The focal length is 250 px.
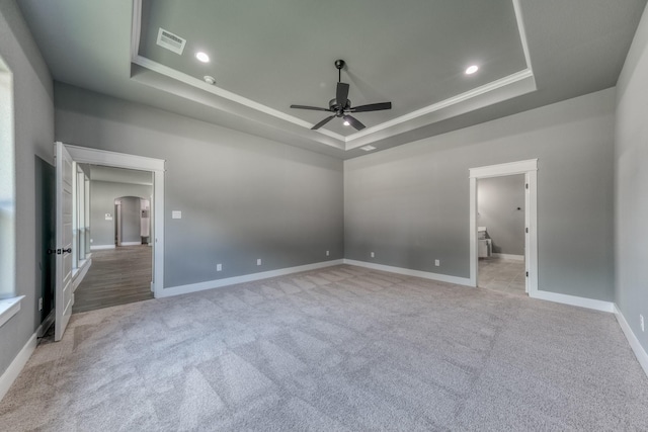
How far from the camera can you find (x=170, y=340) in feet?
8.00

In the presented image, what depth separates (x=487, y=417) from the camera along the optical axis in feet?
4.86

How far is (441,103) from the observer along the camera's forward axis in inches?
157

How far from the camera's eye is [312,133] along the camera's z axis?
5.01m

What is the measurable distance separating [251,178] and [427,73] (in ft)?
11.1

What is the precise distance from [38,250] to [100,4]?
2.36 meters

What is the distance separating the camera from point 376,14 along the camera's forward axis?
226 cm

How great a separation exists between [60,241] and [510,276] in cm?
696

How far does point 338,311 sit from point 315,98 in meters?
3.10

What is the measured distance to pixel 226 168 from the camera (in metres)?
4.46

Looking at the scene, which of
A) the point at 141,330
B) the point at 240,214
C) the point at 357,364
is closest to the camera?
the point at 357,364

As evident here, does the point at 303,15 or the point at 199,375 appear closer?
the point at 199,375

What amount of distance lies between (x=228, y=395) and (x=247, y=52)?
3.27 meters

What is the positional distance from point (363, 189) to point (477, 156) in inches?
99.9

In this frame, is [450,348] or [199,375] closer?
[199,375]

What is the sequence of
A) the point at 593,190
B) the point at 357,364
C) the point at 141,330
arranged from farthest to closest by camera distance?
the point at 593,190 > the point at 141,330 > the point at 357,364

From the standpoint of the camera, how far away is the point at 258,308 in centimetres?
330

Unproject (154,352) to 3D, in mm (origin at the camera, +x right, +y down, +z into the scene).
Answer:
(-1520, 1225, 2211)

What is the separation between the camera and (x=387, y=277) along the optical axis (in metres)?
4.99

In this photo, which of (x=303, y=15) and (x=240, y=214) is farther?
(x=240, y=214)

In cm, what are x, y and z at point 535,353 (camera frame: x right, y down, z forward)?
(188, 122, 219)

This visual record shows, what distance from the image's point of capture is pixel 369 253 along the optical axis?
239 inches

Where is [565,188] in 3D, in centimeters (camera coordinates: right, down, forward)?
(341, -39, 348)
